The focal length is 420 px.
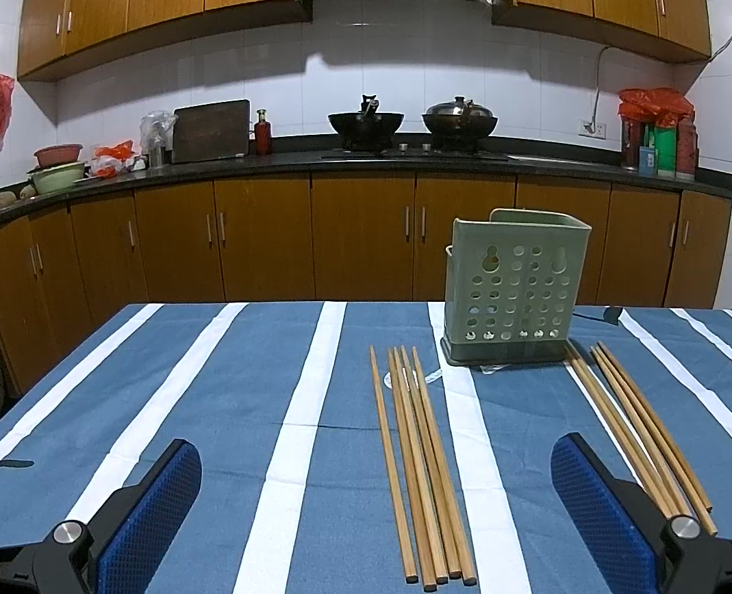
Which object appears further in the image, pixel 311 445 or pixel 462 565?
pixel 311 445

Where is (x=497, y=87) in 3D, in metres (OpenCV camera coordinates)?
(0.648, -1.057, 1.864)

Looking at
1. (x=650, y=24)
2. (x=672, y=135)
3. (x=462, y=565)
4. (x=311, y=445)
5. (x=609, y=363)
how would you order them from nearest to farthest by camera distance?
(x=462, y=565) < (x=311, y=445) < (x=609, y=363) < (x=650, y=24) < (x=672, y=135)

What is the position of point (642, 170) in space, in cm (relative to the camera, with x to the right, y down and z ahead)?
(135.5, -64.8, 169.7)

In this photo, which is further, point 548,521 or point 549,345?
point 549,345

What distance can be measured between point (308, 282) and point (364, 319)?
1.174m

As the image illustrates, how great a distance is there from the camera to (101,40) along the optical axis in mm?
1460

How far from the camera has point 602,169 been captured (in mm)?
1540

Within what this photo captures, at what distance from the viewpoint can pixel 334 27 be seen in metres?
1.791

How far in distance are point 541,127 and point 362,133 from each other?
3.196ft

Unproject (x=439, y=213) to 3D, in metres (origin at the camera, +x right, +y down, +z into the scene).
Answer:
(0.274, -0.315, 1.543)

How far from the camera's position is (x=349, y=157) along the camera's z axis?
1.585 metres

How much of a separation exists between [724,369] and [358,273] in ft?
4.473

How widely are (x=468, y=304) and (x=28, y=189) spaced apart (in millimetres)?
2450

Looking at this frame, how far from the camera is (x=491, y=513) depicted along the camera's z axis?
23.3 centimetres

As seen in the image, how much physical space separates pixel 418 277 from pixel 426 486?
1407mm

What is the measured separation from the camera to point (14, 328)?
1.214m

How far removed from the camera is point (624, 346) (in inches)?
17.07

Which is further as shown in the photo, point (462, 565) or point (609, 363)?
point (609, 363)

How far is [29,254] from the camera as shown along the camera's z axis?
1.311 meters

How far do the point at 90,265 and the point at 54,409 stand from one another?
1.679 m

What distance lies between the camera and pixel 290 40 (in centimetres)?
182.0

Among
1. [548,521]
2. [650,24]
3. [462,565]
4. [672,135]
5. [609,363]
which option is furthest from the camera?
[672,135]
